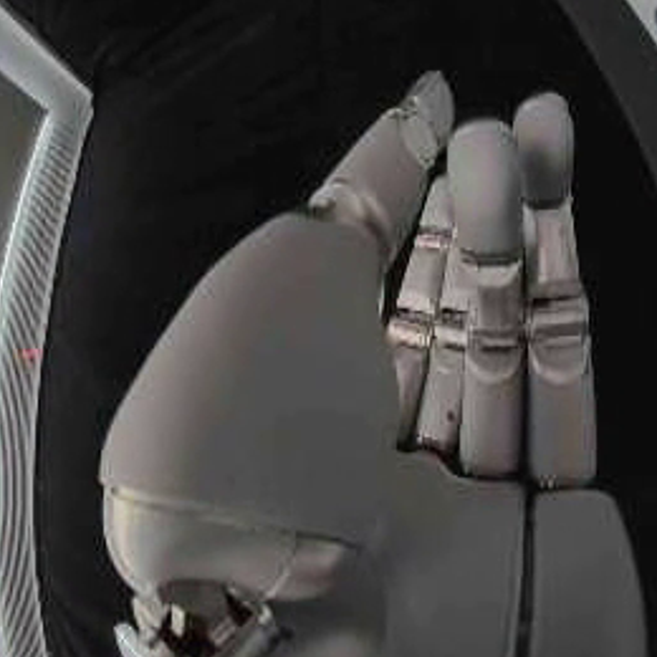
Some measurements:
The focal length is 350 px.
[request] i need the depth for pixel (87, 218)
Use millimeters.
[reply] Roughly 1129 mm.
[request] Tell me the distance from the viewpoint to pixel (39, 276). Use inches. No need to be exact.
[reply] Roughly 45 in.
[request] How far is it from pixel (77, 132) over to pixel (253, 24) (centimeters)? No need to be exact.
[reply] Roughly 103 cm.
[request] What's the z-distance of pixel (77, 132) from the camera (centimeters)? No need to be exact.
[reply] Roughly 124 cm.
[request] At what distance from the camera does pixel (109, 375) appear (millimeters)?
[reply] Roughly 938 mm.
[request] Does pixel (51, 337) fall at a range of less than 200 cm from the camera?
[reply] Yes.
